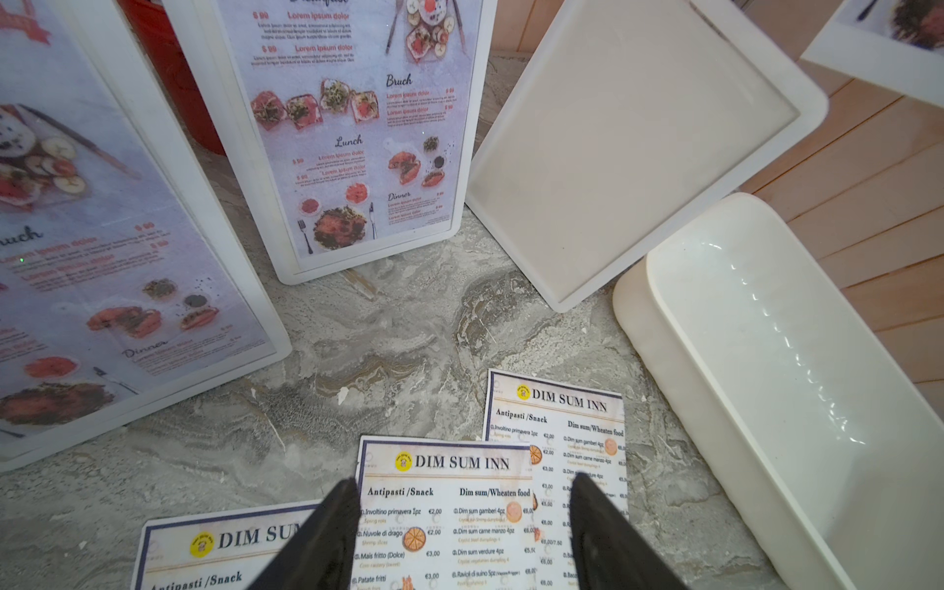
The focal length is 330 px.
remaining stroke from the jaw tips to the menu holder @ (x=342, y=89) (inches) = 6.2
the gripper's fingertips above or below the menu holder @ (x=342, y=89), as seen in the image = below
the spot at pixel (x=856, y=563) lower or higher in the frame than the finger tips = lower
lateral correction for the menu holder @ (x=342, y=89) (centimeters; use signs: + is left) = 6.9
